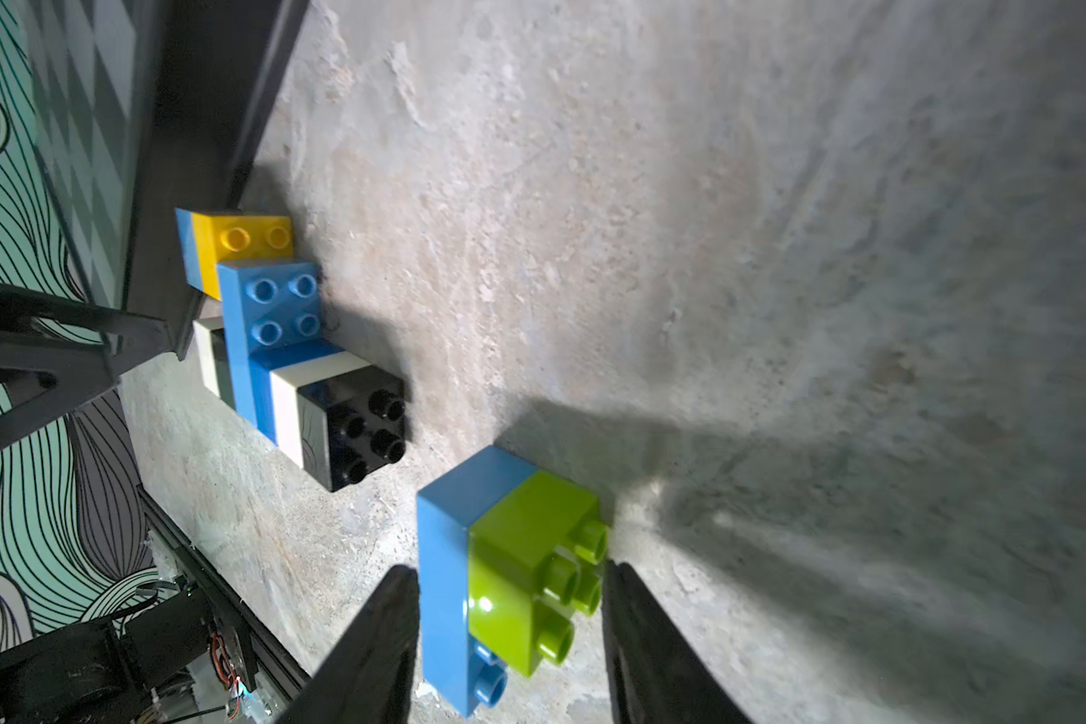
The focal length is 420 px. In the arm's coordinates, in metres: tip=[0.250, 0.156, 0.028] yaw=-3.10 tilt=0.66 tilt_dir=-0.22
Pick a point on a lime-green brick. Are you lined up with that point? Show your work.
Lime-green brick: at (538, 539)
Going straight down, the gripper lands at: (504, 585)
Error right in the picture ≈ 0.003 m
Error up in the picture ≈ 0.009 m
Picture right, in the arm's axes = (cos(yaw), sin(yaw)) = (cos(-3.10), sin(-3.10)) = (-0.999, -0.042)
Picture up, in the arm's axes = (-sin(yaw), cos(yaw)) = (0.042, -0.999)
Move = error right × picture right + error up × picture up = 0.003 × (-0.999, -0.042) + 0.009 × (0.042, -0.999) = (-0.003, -0.009) m
Goal = tip + move = (0.250, 0.156) + (-0.003, -0.009) = (0.247, 0.147) m
Length of the move = √((-0.003)² + (-0.009)²) = 0.009 m
Lined up (within 0.02 m)? 0.009 < 0.02, so yes
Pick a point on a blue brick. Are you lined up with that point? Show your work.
Blue brick: at (269, 316)
Going straight down, the gripper lands at: (504, 585)
Error right in the picture ≈ -0.124 m
Error up in the picture ≈ 0.038 m
Picture right, in the arm's axes = (cos(yaw), sin(yaw)) = (cos(-3.10), sin(-3.10)) = (-0.999, -0.042)
Picture up, in the arm's axes = (-sin(yaw), cos(yaw)) = (0.042, -0.999)
Move = error right × picture right + error up × picture up = -0.124 × (-0.999, -0.042) + 0.038 × (0.042, -0.999) = (0.125, -0.033) m
Goal = tip + move = (0.250, 0.156) + (0.125, -0.033) = (0.375, 0.123) m
Length of the move = √(0.125² + (-0.033)²) = 0.129 m
Lined up (within 0.02 m)? 0.129 ≥ 0.02, so no
